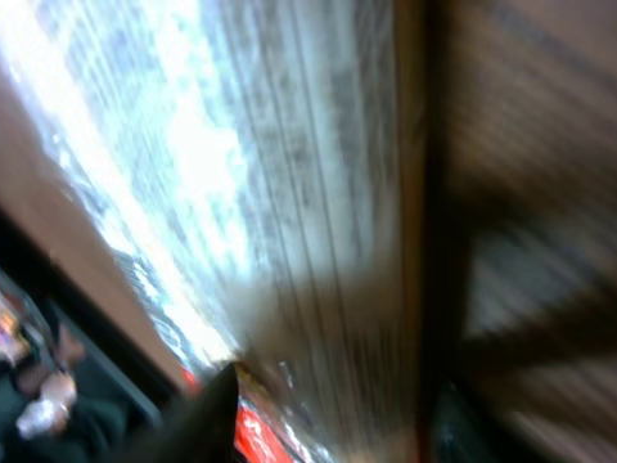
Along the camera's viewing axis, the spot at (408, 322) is 84mm out.
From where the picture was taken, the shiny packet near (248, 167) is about 72mm away.
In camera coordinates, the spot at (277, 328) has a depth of 88mm.
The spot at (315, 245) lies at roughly 73mm from the camera.
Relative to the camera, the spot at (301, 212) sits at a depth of 71mm.
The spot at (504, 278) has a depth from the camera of 70mm.
